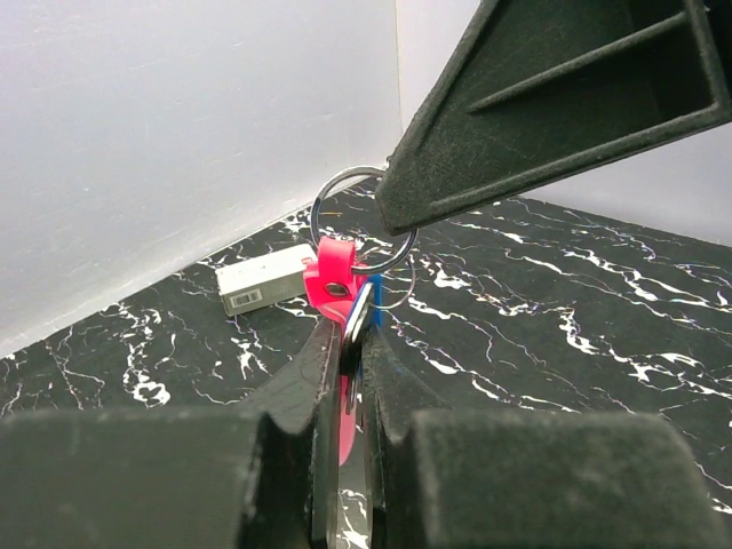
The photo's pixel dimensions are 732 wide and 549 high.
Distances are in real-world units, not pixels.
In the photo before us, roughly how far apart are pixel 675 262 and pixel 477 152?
0.483m

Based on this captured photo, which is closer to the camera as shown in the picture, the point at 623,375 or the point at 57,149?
the point at 623,375

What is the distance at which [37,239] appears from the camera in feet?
1.595

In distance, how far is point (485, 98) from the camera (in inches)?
4.41

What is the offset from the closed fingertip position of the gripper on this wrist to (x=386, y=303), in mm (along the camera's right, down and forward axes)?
(32, 9, 325)

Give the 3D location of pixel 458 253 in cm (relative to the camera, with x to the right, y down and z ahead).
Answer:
(12.1, -2.9, 54.1)

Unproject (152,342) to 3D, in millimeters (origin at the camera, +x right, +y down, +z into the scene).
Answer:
(-213, 67, 463)

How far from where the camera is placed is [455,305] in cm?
46.1

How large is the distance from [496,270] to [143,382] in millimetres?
382

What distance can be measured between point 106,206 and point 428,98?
0.519m

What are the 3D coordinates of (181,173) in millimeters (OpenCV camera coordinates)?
(-227, -134, 576)

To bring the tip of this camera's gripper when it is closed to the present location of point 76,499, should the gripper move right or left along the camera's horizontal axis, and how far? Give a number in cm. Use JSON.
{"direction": "left", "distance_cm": 1.7}

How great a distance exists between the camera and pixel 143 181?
0.546 m

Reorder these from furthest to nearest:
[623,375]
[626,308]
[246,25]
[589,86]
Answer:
[246,25], [626,308], [623,375], [589,86]

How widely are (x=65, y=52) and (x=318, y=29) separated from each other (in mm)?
337

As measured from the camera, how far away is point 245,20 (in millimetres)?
571

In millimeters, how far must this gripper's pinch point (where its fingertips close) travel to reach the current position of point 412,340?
282

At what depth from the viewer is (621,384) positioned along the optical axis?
35.4cm

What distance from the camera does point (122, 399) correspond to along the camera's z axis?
401mm

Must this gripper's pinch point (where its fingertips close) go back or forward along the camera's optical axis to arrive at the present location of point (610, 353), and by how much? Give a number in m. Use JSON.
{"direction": "forward", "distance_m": 0.234}

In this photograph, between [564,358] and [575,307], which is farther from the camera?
[575,307]

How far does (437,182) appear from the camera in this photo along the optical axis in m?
0.115

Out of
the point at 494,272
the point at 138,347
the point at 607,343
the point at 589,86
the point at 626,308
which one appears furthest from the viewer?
the point at 494,272

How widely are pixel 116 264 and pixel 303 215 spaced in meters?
0.262

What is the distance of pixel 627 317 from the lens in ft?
1.373

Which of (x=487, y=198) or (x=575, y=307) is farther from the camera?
(x=575, y=307)
